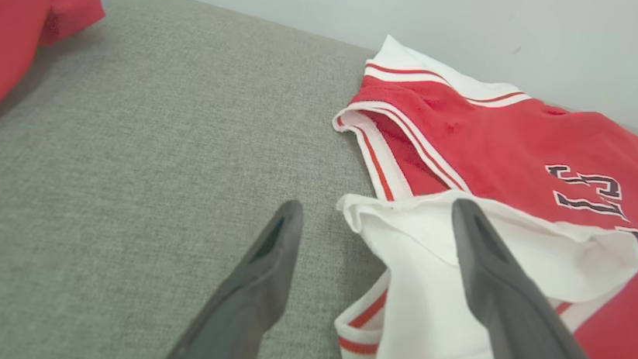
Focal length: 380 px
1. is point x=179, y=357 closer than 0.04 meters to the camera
No.
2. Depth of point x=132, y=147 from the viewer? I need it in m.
Roughly 0.188 meters.
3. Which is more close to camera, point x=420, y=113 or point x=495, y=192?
Point x=495, y=192.
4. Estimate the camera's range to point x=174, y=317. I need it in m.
Roughly 0.135 meters.
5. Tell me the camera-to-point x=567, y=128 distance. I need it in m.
Roughly 0.278 meters.
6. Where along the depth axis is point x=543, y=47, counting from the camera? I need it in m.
Roughly 0.495 meters.
